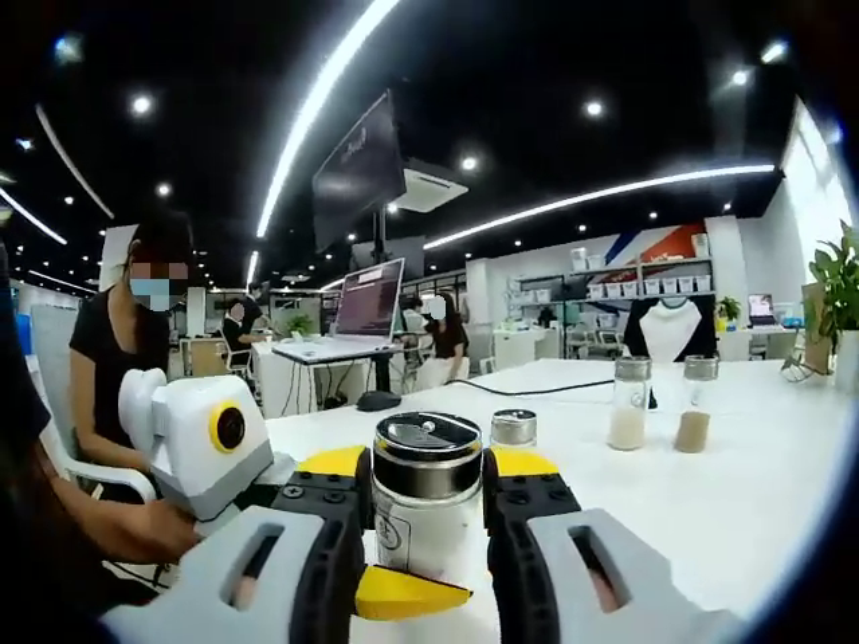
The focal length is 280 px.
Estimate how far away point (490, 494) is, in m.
0.083
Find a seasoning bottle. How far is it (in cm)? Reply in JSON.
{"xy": [631, 369], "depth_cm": 28.2}
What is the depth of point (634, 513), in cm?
15.9
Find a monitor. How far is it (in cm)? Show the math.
Pixel: (371, 289)
Edges: (362, 334), (374, 266)
Apparent span = √((374 - 362)² + (334 - 266)²) = 69 px
Actual span ≈ 21.8 cm
Depth = focal length · actual span / apparent span = 280 · 21.8 / 69 = 88.5 cm
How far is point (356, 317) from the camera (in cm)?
88.6
